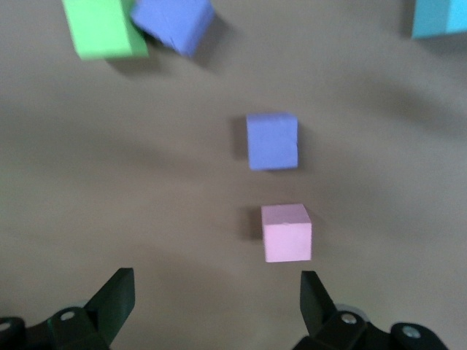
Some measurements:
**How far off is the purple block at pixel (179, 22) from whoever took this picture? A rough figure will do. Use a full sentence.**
The purple block at pixel (179, 22) is at a depth of 295 millimetres.

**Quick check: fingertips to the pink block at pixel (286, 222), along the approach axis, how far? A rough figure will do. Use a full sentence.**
The pink block at pixel (286, 222) lies ahead of the gripper tips, along the gripper axis, by 206 millimetres.

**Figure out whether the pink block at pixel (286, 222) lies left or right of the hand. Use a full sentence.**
To line up with the pink block at pixel (286, 222), the gripper must shift right.

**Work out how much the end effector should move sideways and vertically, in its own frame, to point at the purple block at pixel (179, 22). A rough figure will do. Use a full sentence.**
To center the purple block at pixel (179, 22) on the tool axis, the gripper moves 49 millimetres to the left and 214 millimetres up.

